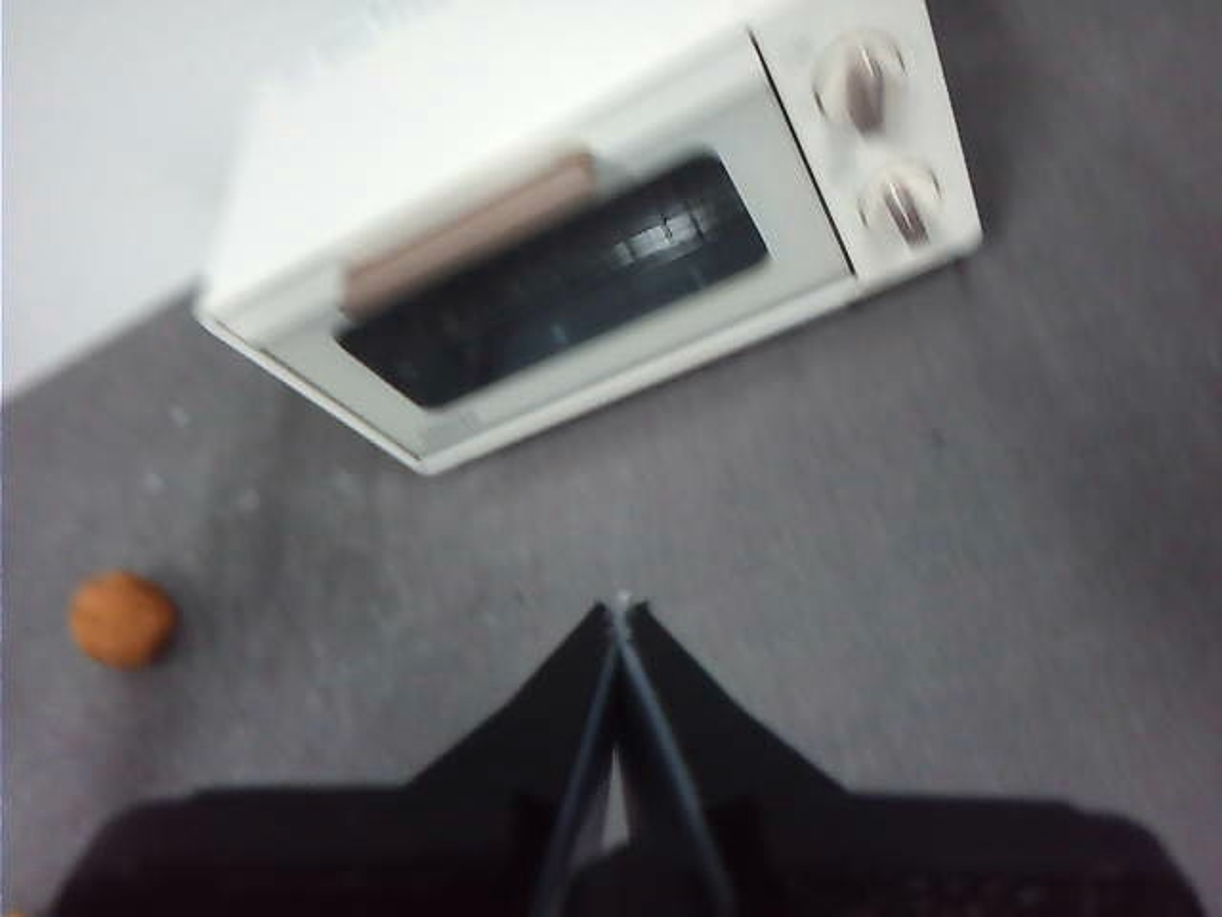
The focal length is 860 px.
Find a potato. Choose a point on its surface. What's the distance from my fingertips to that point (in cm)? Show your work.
Where the fingertips would meet: at (625, 621), depth: about 13.4 cm
Potato: at (123, 619), depth: about 60.3 cm
Ahead = object depth - fingertip depth = 60.3 - 13.4 = 46.9 cm
Right of the fingertips: about -35.1 cm
Down from the fingertips: about 8.9 cm
Straight-line distance = sqrt(ahead^2 + right^2 + down^2) = sqrt(46.9^2 + (-35.1)^2 + 8.9^2) = 59.3 cm
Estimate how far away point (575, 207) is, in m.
0.38
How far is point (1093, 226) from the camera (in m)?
0.45
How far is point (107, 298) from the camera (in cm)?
90.8
